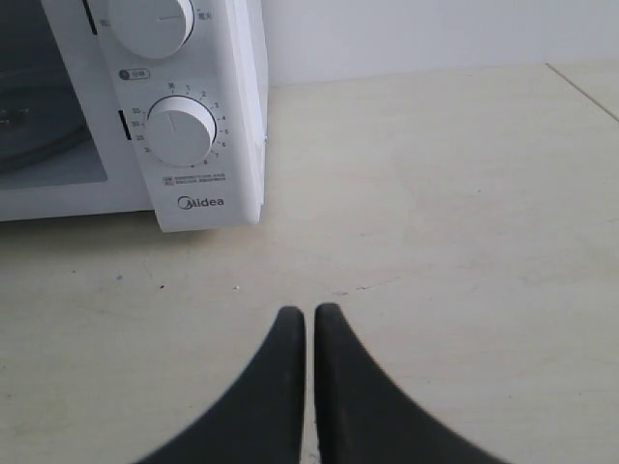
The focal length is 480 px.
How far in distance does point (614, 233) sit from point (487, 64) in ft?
1.144

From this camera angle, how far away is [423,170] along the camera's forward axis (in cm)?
46.7

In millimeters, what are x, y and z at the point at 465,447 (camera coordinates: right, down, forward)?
(20, 31, 63)

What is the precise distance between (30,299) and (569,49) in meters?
0.684

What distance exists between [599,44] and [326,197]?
0.469 metres

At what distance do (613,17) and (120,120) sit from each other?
62.1cm

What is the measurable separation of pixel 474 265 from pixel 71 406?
28.6 centimetres

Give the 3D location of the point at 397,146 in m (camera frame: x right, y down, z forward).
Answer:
(0.095, -0.069, 0.507)

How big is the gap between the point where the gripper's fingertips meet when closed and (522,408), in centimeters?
20.4

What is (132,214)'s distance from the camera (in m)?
0.438

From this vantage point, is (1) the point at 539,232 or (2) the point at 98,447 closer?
(2) the point at 98,447

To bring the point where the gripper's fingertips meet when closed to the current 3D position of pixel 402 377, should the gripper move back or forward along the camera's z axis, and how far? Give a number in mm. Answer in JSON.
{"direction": "forward", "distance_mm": 168}

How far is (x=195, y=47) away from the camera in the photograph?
296mm

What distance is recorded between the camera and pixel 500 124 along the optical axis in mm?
530

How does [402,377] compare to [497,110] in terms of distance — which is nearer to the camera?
[402,377]

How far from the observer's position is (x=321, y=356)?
0.093 metres

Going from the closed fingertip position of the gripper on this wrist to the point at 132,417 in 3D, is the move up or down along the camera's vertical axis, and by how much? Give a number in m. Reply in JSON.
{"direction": "down", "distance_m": 0.086}

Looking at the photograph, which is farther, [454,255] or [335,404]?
[454,255]

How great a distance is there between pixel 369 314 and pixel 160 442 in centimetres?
15.0

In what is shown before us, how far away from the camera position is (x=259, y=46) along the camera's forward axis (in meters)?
0.489

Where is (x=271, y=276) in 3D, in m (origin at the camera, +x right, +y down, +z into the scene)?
(-0.028, 0.050, 0.364)

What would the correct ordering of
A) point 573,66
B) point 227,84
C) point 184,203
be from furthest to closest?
point 573,66 → point 184,203 → point 227,84

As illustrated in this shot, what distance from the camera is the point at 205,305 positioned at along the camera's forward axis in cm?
34.4

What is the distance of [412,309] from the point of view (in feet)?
1.079

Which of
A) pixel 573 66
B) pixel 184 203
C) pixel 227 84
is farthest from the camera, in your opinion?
pixel 573 66

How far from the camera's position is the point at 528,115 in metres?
0.540

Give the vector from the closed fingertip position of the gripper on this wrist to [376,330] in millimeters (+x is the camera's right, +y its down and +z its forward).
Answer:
(44, 45, 197)
